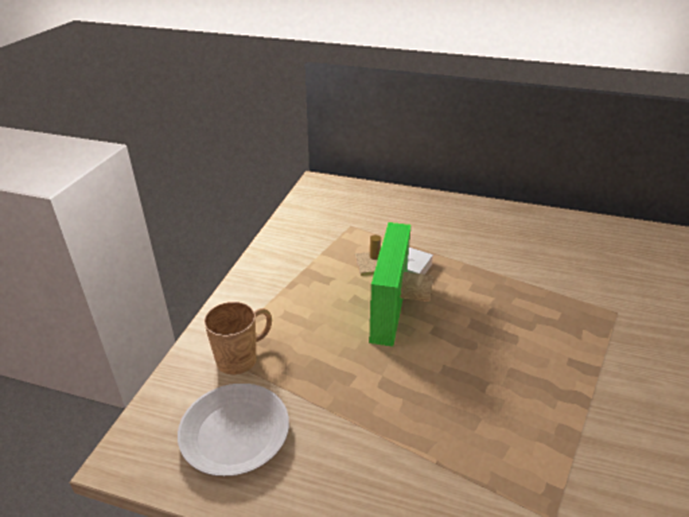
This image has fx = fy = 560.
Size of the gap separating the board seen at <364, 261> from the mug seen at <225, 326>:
23.4 cm
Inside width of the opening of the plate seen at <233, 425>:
14.8 cm
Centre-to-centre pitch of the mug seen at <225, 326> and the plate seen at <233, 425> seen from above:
14.6 cm
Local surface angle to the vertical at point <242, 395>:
56 degrees
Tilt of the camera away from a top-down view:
53 degrees
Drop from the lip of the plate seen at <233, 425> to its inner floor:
1.5 cm
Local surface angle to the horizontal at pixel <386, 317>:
90 degrees
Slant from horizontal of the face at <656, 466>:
0 degrees
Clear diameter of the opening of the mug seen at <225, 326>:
7.5 cm
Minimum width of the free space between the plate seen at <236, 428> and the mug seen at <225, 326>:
3.5 cm
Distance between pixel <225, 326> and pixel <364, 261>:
32.5 cm
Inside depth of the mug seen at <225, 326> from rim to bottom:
8.6 cm
